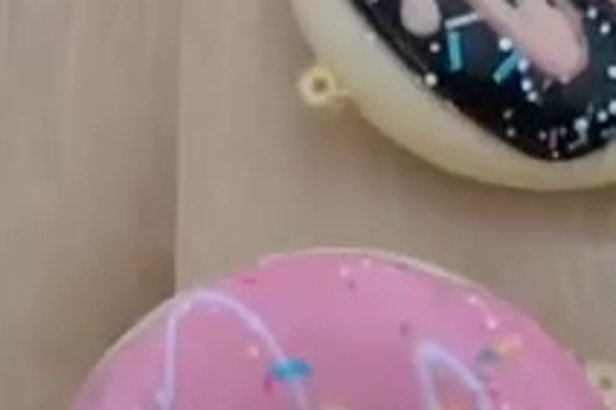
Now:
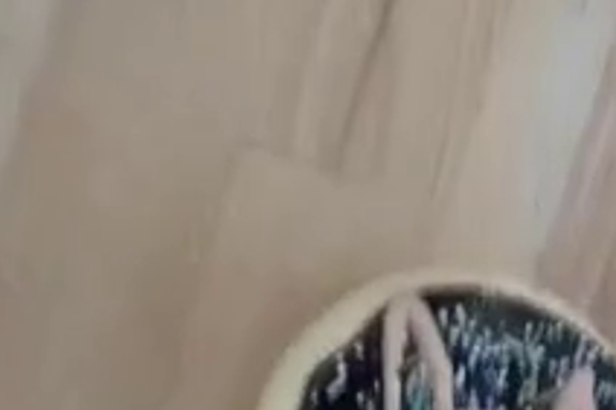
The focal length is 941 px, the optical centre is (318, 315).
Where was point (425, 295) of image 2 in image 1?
out of view
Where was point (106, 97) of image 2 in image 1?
out of view
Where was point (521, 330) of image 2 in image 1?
out of view
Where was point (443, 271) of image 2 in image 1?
out of view
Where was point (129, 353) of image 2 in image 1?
out of view
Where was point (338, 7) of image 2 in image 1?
out of view
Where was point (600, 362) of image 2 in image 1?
out of view
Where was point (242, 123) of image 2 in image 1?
out of view
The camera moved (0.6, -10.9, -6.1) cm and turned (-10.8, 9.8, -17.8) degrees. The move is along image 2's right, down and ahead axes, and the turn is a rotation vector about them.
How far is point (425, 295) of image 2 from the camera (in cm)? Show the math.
Match in image 1: out of view, so can't triangulate
Depth ≈ 18.1 cm
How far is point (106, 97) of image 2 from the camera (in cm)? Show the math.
Match in image 1: out of view, so can't triangulate
Depth ≈ 19.9 cm
